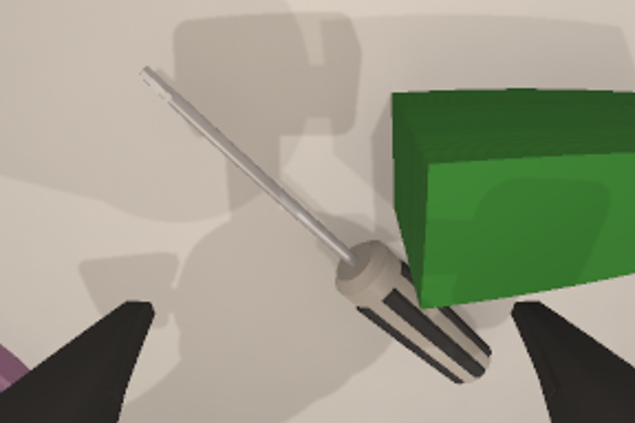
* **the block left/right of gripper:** right
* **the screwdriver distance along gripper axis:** 1.7 centimeters
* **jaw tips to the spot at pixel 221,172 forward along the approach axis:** 3.2 centimeters
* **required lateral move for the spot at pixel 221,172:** left
